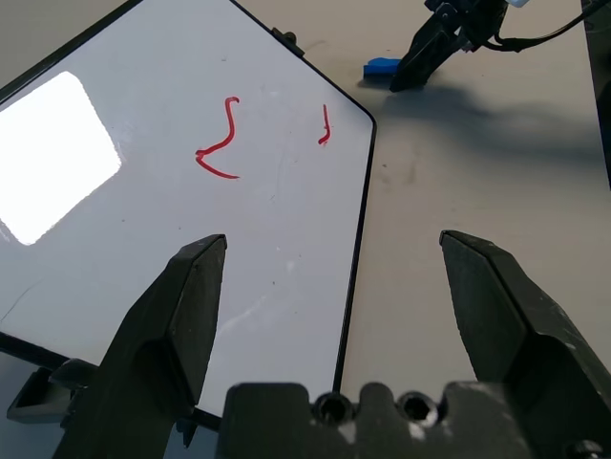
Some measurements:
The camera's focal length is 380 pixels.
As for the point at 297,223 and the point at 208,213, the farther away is the point at 297,223.
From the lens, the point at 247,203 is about 13 centimetres away.
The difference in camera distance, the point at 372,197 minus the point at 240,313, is 8 centimetres.
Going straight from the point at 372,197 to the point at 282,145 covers 6 centimetres.
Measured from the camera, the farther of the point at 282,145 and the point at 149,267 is the point at 282,145.
